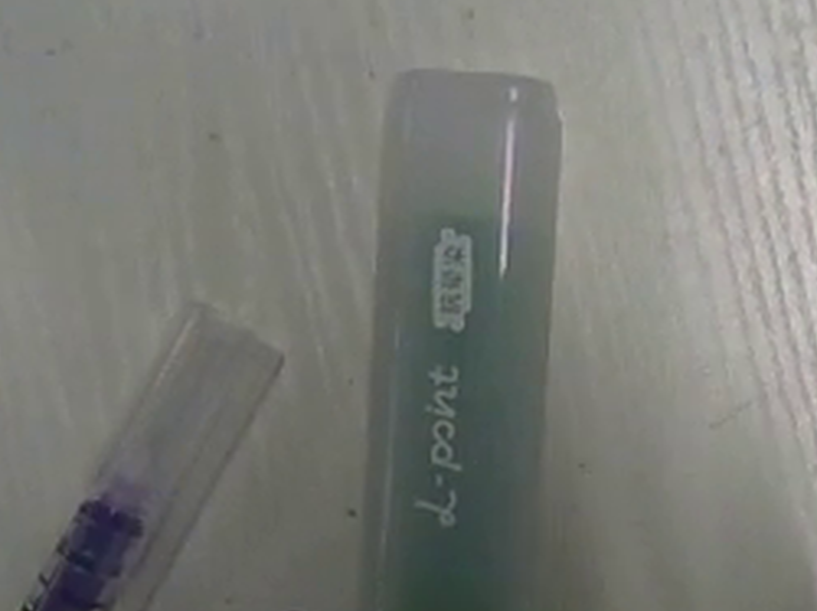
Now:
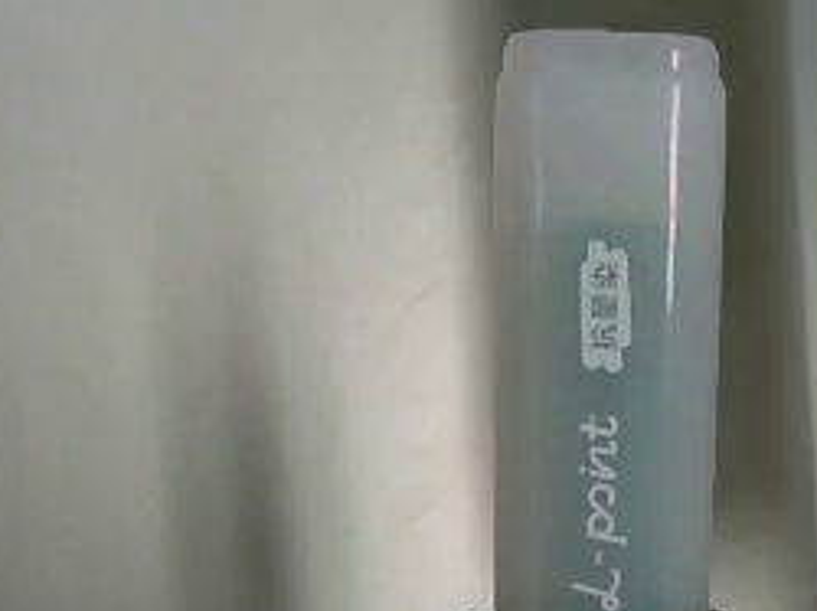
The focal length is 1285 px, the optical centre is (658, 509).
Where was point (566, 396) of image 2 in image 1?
moved
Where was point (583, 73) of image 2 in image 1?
moved
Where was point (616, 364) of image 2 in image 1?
moved
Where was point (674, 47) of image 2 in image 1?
moved
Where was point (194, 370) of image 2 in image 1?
out of view
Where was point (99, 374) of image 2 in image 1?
out of view
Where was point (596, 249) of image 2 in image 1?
moved
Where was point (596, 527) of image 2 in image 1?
moved
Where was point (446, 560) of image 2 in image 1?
out of view
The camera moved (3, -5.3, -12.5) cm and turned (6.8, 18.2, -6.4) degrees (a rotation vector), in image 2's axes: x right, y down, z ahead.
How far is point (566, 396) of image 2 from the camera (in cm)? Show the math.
Match in image 1: it moved, so can't triangulate
Depth by eye ≈ 14.1 cm
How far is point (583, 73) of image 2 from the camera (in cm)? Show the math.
Match in image 1: it moved, so can't triangulate
Depth by eye ≈ 13.6 cm
